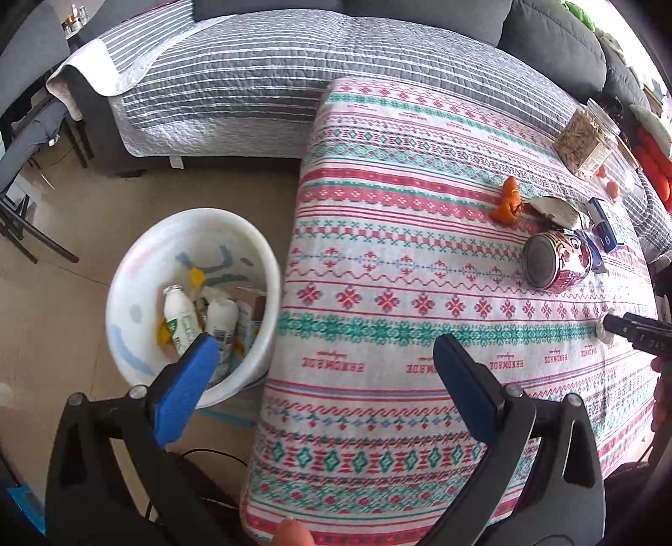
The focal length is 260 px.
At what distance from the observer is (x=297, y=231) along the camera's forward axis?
0.215 m

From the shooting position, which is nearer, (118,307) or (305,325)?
(305,325)

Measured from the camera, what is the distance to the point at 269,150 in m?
0.531

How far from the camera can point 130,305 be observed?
0.215 m

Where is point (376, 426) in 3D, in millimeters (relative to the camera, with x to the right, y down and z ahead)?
(33, 104, 141)

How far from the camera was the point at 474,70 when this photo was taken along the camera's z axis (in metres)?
0.318

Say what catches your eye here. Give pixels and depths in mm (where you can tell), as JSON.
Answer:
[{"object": "striped grey cover", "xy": [252, 75], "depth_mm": 364}, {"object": "white trash bin", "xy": [150, 262], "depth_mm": 238}, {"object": "can", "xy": [556, 260]}]

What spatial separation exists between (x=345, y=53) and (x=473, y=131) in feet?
0.823

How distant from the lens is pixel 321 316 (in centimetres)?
17.6

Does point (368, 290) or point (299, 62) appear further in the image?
point (299, 62)

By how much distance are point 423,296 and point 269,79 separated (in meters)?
0.436

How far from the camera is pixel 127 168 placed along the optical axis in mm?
624

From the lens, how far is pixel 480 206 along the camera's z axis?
228 mm

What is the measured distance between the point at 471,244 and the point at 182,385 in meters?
0.233

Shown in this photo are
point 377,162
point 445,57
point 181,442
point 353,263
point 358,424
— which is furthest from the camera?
point 181,442

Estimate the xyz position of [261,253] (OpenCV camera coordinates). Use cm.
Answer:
(-5.3, -0.9, 20.8)

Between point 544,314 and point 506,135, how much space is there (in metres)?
0.294

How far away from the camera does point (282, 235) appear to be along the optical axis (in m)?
0.579
